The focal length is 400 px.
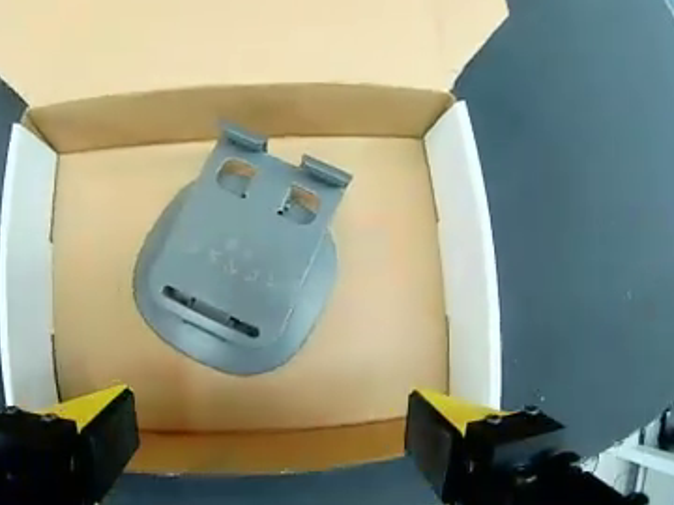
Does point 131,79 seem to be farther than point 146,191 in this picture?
No

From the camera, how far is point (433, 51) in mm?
158

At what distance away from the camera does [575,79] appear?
0.758ft

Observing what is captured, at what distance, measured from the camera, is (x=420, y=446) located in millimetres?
94

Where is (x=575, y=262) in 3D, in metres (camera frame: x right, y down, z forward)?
(0.144, 0.006, 0.206)

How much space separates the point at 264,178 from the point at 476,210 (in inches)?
3.41

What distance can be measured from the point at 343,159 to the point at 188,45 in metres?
0.088

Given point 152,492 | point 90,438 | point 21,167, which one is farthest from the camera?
point 152,492

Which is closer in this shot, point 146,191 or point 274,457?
point 274,457

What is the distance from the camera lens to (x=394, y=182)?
0.187 metres

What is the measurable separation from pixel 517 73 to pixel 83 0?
0.246 meters

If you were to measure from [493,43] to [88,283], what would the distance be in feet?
0.890

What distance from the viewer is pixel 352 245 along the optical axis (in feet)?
0.585

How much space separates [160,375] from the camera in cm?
15.4

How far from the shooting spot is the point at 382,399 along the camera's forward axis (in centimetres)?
17.2

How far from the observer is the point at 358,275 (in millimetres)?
177

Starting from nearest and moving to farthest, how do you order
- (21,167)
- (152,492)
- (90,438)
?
(90,438)
(21,167)
(152,492)

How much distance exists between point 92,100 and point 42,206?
2.26 inches

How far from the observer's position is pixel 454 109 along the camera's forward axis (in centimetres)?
16.0

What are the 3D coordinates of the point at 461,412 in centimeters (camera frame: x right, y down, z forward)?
(3.1, 3.7, 8.5)

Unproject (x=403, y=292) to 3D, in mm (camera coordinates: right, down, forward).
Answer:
(31, 18, 180)

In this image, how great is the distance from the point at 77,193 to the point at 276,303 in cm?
11.0

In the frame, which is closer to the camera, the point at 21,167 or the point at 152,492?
the point at 21,167
